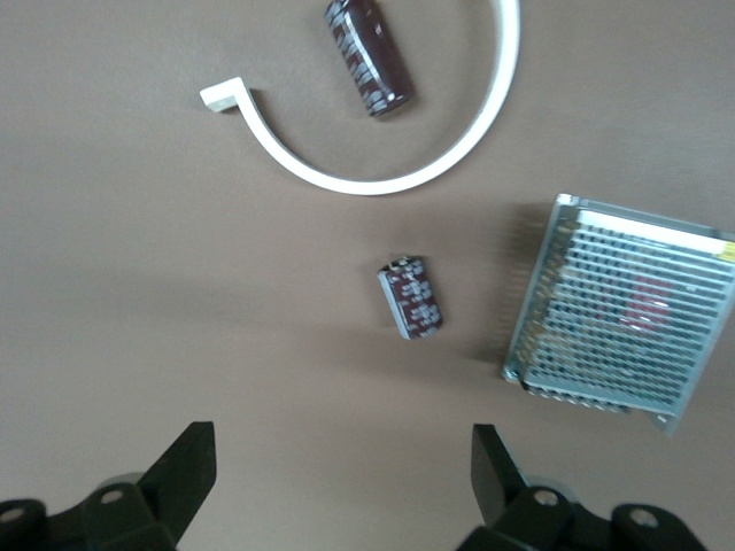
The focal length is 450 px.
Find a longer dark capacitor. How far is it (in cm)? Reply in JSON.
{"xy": [368, 55], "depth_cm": 24.2}
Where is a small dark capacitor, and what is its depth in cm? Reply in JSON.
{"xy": [412, 296], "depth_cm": 27.4}
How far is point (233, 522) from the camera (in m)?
0.359
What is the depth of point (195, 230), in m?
0.296
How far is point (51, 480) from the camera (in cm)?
35.6
